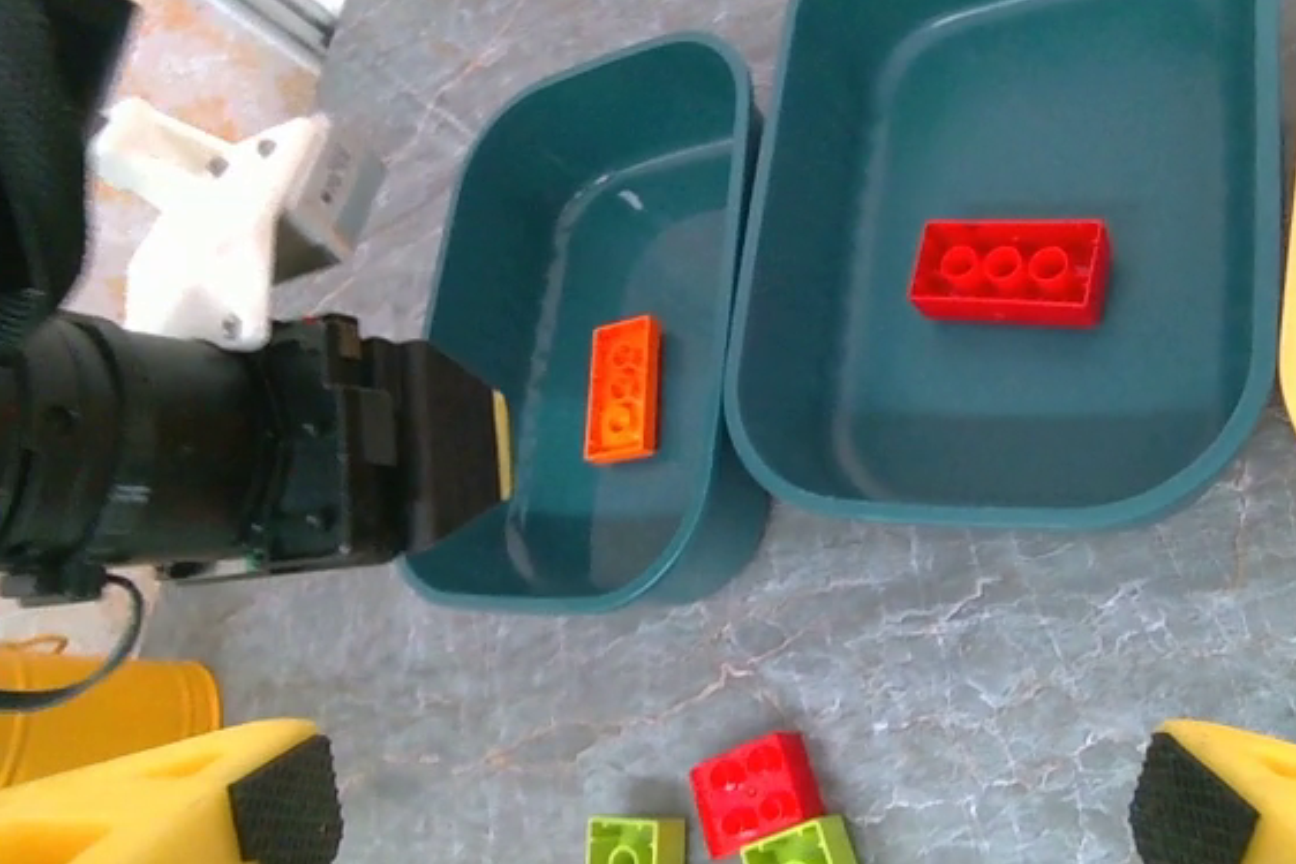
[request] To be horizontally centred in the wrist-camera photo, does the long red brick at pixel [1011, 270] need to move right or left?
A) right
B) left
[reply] B
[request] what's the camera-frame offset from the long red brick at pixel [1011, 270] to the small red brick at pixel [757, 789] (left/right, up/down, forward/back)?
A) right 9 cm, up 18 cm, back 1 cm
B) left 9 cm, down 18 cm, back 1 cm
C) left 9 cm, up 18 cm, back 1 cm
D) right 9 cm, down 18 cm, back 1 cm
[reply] B
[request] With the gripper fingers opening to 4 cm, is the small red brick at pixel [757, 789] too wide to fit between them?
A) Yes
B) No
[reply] B
